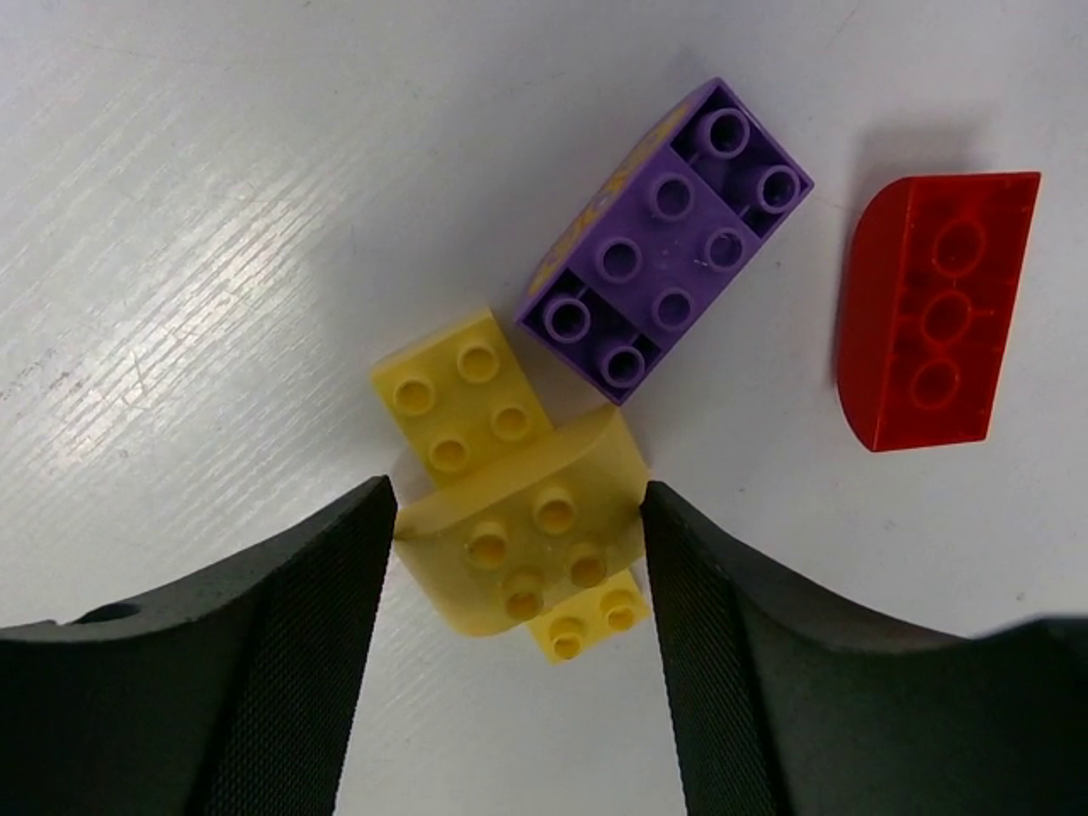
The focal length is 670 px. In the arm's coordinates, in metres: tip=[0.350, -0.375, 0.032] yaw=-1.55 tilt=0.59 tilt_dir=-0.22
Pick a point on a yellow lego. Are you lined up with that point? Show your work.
Yellow lego: pixel (463, 403)
Where the gripper would land: (515, 491)
Error right in the picture ~ -0.012 m
Error up in the picture ~ 0.019 m
Picture right, in the arm's axes = (cos(yaw), sin(yaw)) = (cos(-1.55), sin(-1.55)) = (0.021, -1.000)
Picture up, in the arm's axes = (-sin(yaw), cos(yaw)) = (1.000, 0.021)
Move = error right * picture right + error up * picture up = -0.012 * (0.021, -1.000) + 0.019 * (1.000, 0.021) = (0.019, 0.012) m
New position = tip + move = (0.350, -0.375) + (0.019, 0.012) = (0.369, -0.363) m
Length of the move = sqrt(0.019**2 + 0.012**2) = 0.022 m
Lined up (within 0.02 m)? 0.022 >= 0.02, so no
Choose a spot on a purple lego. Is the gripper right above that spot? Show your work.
Purple lego: pixel (708, 186)
Where the gripper would land: (515, 491)
Error right in the picture ~ 0.039 m
Error up in the picture ~ 0.065 m
Picture right, in the arm's axes = (cos(yaw), sin(yaw)) = (cos(-1.55), sin(-1.55)) = (0.021, -1.000)
Picture up, in the arm's axes = (-sin(yaw), cos(yaw)) = (1.000, 0.021)
Move = error right * picture right + error up * picture up = 0.039 * (0.021, -1.000) + 0.065 * (1.000, 0.021) = (0.066, -0.038) m
New position = tip + move = (0.350, -0.375) + (0.066, -0.038) = (0.416, -0.413) m
Length of the move = sqrt(0.066**2 + (-0.038)**2) = 0.076 m
Lined up (within 0.02 m)? 0.076 >= 0.02, so no
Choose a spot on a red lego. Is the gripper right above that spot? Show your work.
Red lego: pixel (939, 247)
Where the gripper would land: (515, 491)
Error right in the picture ~ 0.094 m
Error up in the picture ~ 0.053 m
Picture right, in the arm's axes = (cos(yaw), sin(yaw)) = (cos(-1.55), sin(-1.55)) = (0.021, -1.000)
Picture up, in the arm's axes = (-sin(yaw), cos(yaw)) = (1.000, 0.021)
Move = error right * picture right + error up * picture up = 0.094 * (0.021, -1.000) + 0.053 * (1.000, 0.021) = (0.055, -0.093) m
New position = tip + move = (0.350, -0.375) + (0.055, -0.093) = (0.405, -0.468) m
Length of the move = sqrt(0.055**2 + (-0.093)**2) = 0.108 m
Lined up (within 0.02 m)? 0.108 >= 0.02, so no
